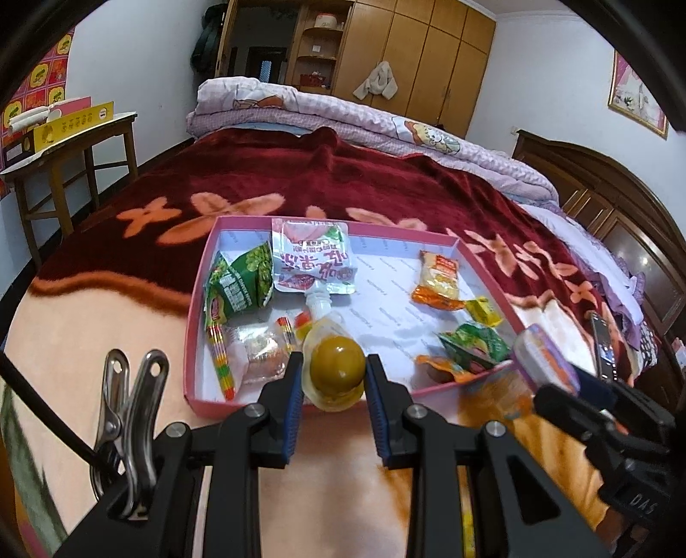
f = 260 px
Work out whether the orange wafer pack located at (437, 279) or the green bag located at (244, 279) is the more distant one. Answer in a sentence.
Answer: Of the orange wafer pack located at (437, 279) and the green bag located at (244, 279), the one with the larger depth is the orange wafer pack.
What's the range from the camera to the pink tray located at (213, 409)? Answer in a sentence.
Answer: Along the camera's viewing axis, the pink tray located at (213, 409) is 118 millimetres out.
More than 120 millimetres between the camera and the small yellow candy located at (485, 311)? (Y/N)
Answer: Y.
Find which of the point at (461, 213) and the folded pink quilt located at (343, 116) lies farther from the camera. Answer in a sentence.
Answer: In terms of distance to the camera, between the point at (461, 213) and the folded pink quilt located at (343, 116) the larger belongs to the folded pink quilt located at (343, 116).
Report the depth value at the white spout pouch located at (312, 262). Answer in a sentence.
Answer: The white spout pouch located at (312, 262) sits 204 millimetres from the camera.
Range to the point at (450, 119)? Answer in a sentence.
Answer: In this image, the depth of the point at (450, 119) is roughly 2244 millimetres.
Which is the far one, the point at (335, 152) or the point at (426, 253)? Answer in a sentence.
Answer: Of the point at (335, 152) and the point at (426, 253), the camera is farther from the point at (335, 152).
